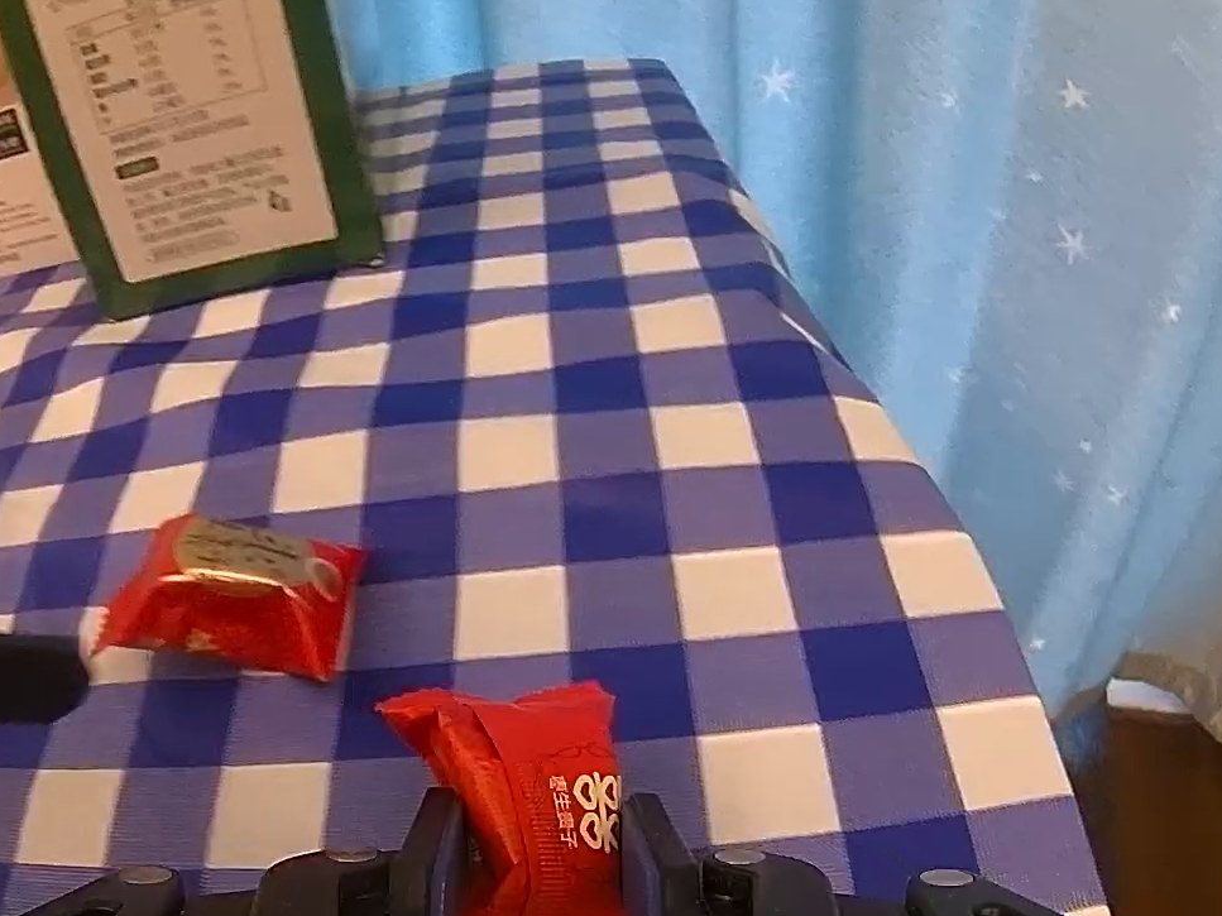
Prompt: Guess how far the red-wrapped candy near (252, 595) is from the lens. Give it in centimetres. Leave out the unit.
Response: 22.0

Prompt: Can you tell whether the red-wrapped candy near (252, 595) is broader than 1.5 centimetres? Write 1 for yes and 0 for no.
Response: 1

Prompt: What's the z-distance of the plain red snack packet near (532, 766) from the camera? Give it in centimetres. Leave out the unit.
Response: 14.2

